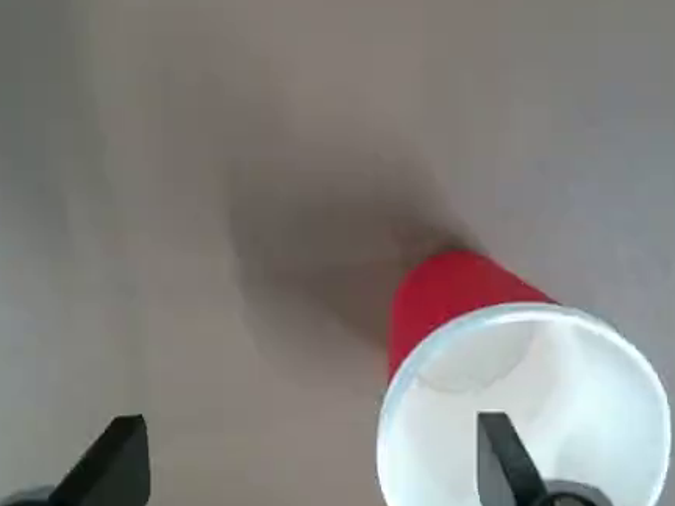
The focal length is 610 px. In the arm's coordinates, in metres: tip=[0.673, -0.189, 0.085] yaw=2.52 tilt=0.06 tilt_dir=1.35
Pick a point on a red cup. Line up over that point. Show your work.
Red cup: at (458, 281)
Where the gripper would land: (323, 322)
Gap right in the image: about 0.041 m
Gap up in the image: about 0.028 m
Image right, in the arm's axes = (cos(yaw), sin(yaw)) = (cos(2.52), sin(2.52)) = (-0.813, 0.582)
Image up, in the arm's axes = (-sin(yaw), cos(yaw)) = (-0.582, -0.813)
Move = gap right * image right + gap up * image up = 0.041 * (-0.813, 0.582) + 0.028 * (-0.582, -0.813) = (-0.050, 0.001) m
New position = tip + move = (0.673, -0.189) + (-0.050, 0.001) = (0.623, -0.188) m
Distance to move = sqrt((-0.050)^2 + 0.001^2) = 0.050 m
Already lined up (within 0.02 m)? 0.050 >= 0.02, so no
